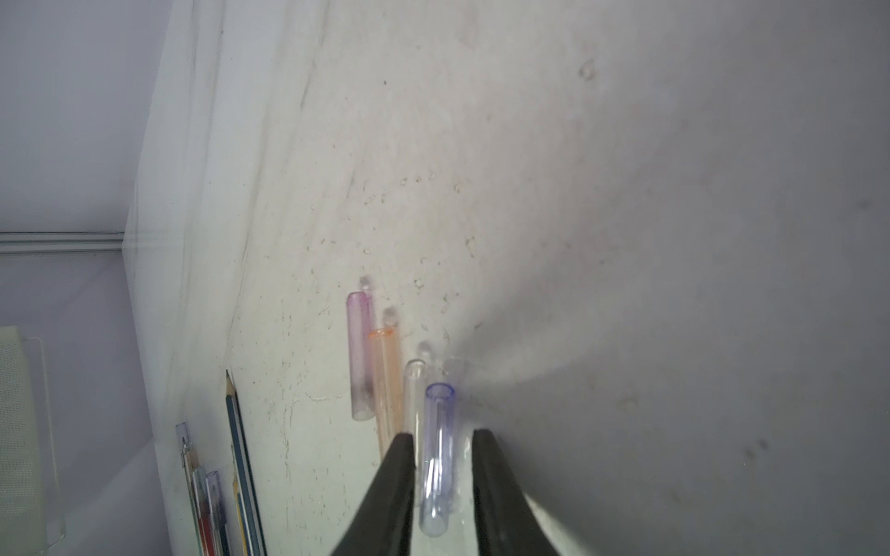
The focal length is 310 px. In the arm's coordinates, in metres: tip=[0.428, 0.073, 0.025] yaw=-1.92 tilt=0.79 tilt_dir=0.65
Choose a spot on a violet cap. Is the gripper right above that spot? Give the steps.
Violet cap: at (434, 486)
Spot straight below the gripper: (460, 435)
Offset right in the image: about -0.008 m
Offset up in the image: about -0.019 m
Image right, in the arm's axes = (cos(yaw), sin(yaw)) = (cos(-1.92), sin(-1.92)) = (-0.342, -0.940)
Image up, in the arm's axes = (-sin(yaw), cos(yaw)) = (0.940, -0.342)
Move = offset right * image right + offset up * image up = -0.008 * (-0.342, -0.940) + (-0.019) * (0.940, -0.342) = (-0.015, 0.014) m
Goal = tip + move = (0.428, 0.073) + (-0.015, 0.014) = (0.413, 0.087) m
Length of the move = sqrt((-0.015)^2 + 0.014^2) = 0.021 m
Lined up (within 0.02 m)? 0.021 >= 0.02, so no
